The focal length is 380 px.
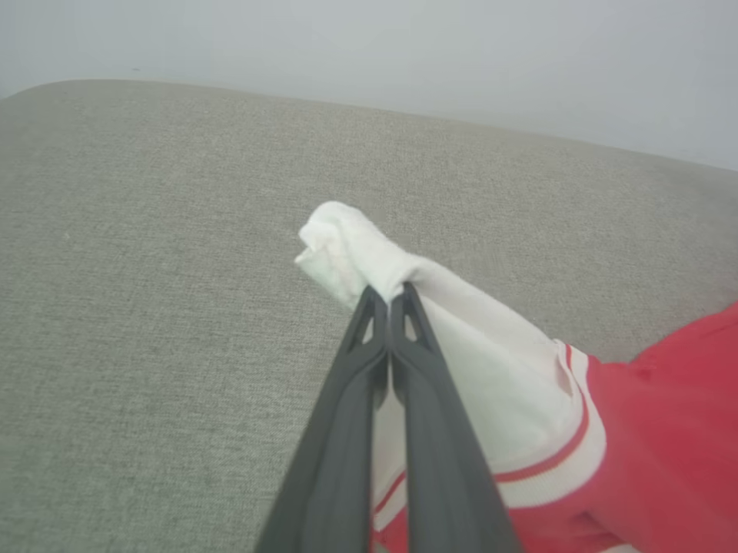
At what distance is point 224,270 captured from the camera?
0.781ft

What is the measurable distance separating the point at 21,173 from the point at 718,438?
19.26 inches

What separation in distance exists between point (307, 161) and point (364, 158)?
0.165 ft

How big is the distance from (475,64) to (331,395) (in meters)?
0.608

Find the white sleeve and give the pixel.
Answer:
(350,245)

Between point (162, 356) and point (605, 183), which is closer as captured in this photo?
point (162, 356)

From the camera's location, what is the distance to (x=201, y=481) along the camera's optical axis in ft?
0.563

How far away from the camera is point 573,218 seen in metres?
0.302

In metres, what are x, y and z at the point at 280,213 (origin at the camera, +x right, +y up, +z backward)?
(-0.062, 0.045, -0.275)

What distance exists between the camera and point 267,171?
0.309 m

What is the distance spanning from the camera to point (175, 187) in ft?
0.941

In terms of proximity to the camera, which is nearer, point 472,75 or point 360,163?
point 360,163

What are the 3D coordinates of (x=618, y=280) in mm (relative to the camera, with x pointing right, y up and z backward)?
(183, -3, -258)

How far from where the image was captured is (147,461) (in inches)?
6.84

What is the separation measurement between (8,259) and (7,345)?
0.213 ft

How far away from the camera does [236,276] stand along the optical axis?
23.6 cm

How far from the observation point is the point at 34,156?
30.5 cm

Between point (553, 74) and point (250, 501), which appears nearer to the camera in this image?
point (250, 501)
